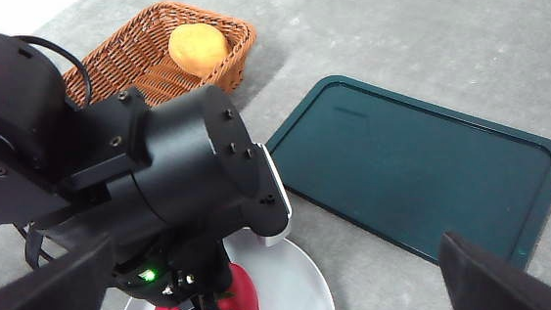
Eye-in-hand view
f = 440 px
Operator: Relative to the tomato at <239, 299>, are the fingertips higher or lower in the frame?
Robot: higher
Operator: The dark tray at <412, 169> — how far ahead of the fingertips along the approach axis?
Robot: 11.2 in
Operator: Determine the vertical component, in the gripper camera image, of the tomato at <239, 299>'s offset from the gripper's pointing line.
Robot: 6.1 in down
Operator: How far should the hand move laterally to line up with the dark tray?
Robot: 5.2 in to the right
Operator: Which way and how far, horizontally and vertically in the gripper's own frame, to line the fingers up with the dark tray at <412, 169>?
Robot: 5.2 in to the right; 4.3 in down
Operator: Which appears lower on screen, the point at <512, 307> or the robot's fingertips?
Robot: the point at <512, 307>
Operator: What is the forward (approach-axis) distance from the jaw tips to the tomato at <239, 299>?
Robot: 6.2 in
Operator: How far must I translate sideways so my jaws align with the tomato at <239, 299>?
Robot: 1.1 in to the left
